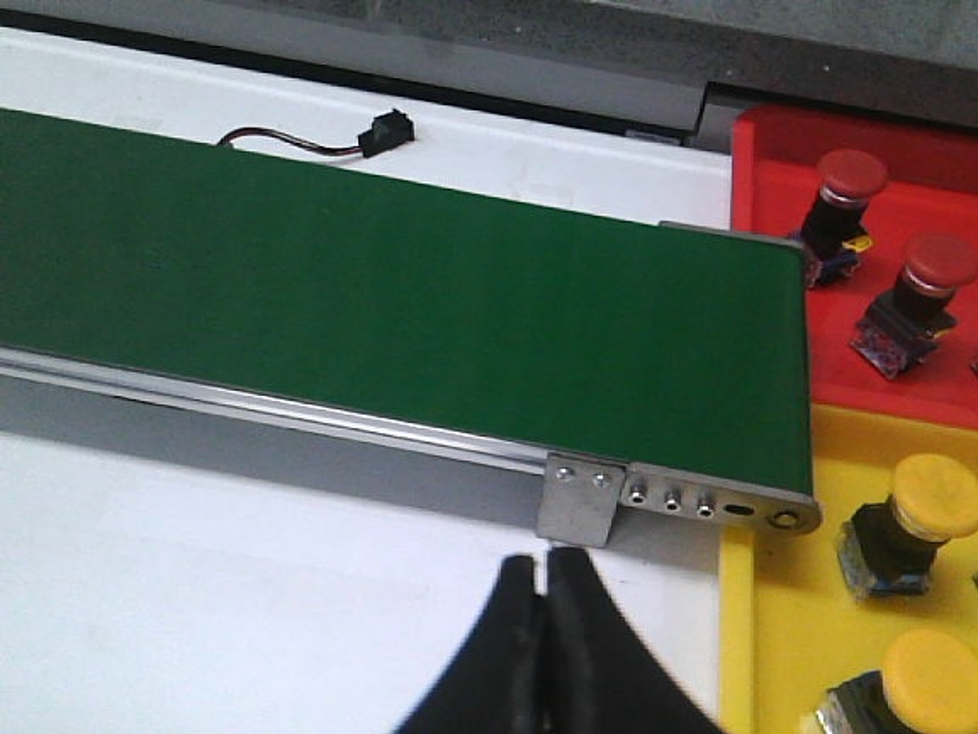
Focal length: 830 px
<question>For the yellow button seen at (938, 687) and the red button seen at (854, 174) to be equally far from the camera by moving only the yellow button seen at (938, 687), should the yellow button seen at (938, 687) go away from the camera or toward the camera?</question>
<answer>Away from the camera.</answer>
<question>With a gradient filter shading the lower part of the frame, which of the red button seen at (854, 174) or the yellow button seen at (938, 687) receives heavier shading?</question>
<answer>The yellow button.</answer>
